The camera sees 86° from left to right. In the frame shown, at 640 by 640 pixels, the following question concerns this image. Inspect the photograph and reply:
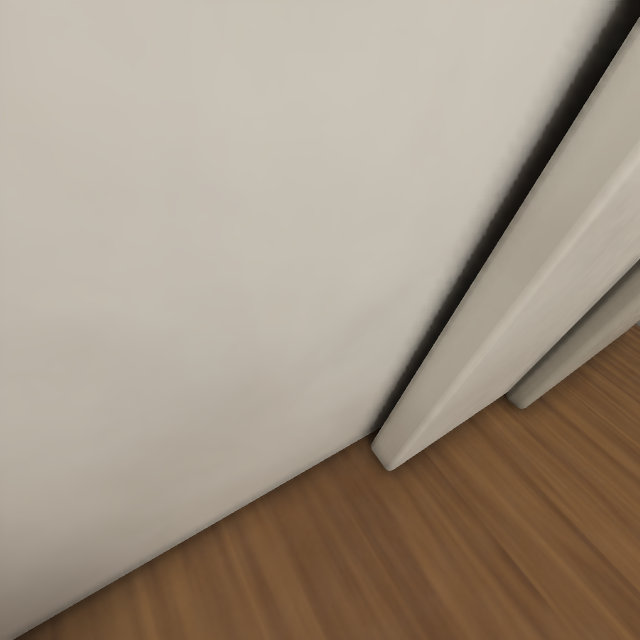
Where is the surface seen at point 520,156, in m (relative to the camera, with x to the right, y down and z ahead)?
(0.179, -0.146, 0.303)

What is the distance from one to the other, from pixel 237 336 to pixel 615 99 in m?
0.325

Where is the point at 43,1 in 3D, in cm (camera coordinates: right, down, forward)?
(-8.3, -9.6, 10.2)

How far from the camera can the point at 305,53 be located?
0.495ft

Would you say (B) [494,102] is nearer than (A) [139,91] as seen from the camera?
No

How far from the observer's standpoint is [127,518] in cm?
35.3

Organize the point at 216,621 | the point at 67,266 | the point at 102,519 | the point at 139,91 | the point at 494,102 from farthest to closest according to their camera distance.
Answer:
the point at 216,621 → the point at 102,519 → the point at 494,102 → the point at 67,266 → the point at 139,91

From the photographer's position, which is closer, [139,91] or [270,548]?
[139,91]

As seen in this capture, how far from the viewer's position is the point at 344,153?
7.78 inches

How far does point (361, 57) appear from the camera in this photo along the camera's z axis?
166 millimetres

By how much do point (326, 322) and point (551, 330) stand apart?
0.440 m

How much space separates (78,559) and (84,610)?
0.471 ft

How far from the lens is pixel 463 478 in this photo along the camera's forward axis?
649mm

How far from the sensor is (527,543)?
58.6 cm

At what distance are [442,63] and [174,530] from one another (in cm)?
56.1

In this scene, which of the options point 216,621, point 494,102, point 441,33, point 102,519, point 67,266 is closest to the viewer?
point 67,266

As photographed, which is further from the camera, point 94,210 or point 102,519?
point 102,519

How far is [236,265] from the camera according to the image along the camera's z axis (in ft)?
0.686

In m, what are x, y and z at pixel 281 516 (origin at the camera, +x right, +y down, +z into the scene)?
(-0.062, 0.316, 0.544)

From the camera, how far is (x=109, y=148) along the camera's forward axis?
0.135 m

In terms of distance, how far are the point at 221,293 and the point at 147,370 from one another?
74mm

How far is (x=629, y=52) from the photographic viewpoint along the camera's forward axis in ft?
0.766

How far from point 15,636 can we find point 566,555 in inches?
31.65
